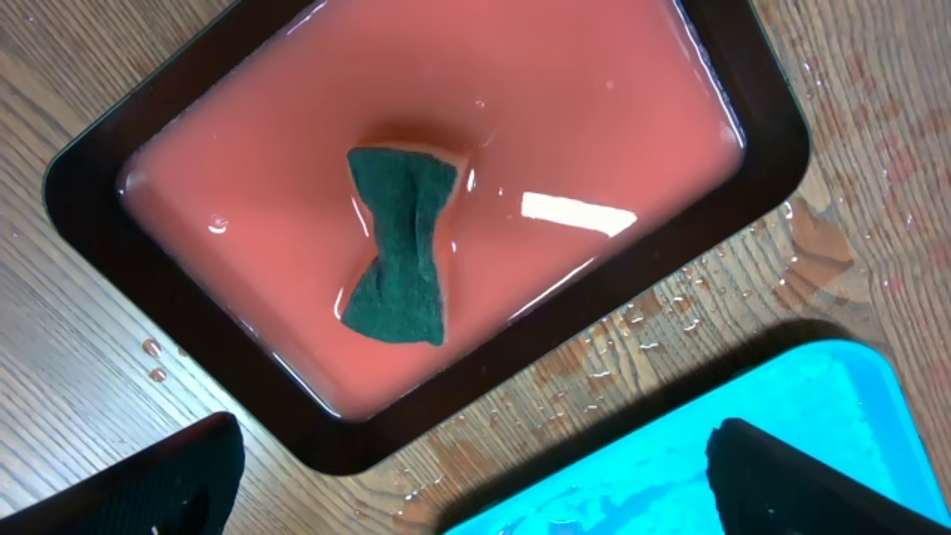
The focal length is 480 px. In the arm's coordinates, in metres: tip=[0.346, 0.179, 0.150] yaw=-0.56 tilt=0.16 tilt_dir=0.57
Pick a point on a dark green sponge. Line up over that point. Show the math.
Dark green sponge: at (404, 179)
Where the gripper would land: (455, 244)
Offset right in the image ≈ -0.022 m
Offset up in the image ≈ 0.035 m
Image right, in the arm's axes = (cos(yaw), sin(yaw)) = (cos(-0.56), sin(-0.56)) = (0.847, -0.531)
Image up, in the arm's axes = (-sin(yaw), cos(yaw)) = (0.531, 0.847)
Move = offset right * image right + offset up * image up = -0.022 * (0.847, -0.531) + 0.035 * (0.531, 0.847) = (0.000, 0.041) m
Target = tip + move = (0.346, 0.179) + (0.000, 0.041) = (0.346, 0.220) m
Distance to move = sqrt(0.000^2 + 0.041^2) = 0.041 m
Lined up to begin with (within 0.02 m)? 0.041 >= 0.02, so no
